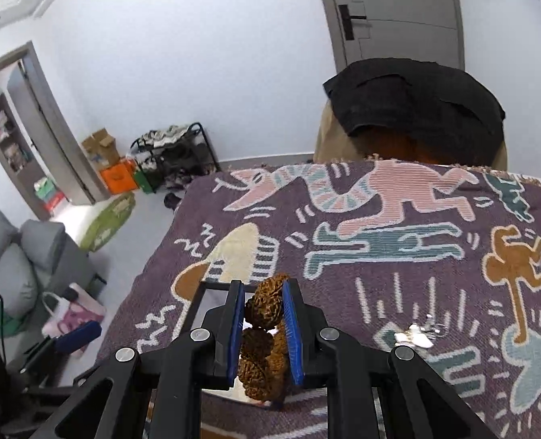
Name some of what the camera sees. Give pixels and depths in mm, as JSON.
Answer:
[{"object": "beads", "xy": [264, 310], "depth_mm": 118}, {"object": "small silver-white trinket", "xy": [415, 336], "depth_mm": 200}]

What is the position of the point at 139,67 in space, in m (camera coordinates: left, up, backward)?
(0.991, 1.180, -1.445)

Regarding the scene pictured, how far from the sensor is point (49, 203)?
2.40 meters

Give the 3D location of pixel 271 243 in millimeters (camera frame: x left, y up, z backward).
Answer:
(-1, -34, -356)

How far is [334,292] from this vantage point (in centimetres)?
27.7

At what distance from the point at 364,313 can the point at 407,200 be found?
0.21 m

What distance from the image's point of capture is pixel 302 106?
1.53 meters

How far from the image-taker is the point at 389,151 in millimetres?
541

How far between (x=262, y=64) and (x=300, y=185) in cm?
132.7

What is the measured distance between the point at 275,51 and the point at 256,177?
1279 millimetres

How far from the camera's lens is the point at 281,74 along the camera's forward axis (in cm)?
140.0

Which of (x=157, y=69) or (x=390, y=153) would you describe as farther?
(x=157, y=69)

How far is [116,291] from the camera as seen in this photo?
1.32m

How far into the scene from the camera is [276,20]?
3.731 feet

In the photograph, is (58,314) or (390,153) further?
(58,314)

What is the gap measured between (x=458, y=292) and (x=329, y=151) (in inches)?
17.30

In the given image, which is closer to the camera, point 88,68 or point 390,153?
point 390,153

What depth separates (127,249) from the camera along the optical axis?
1.60 metres
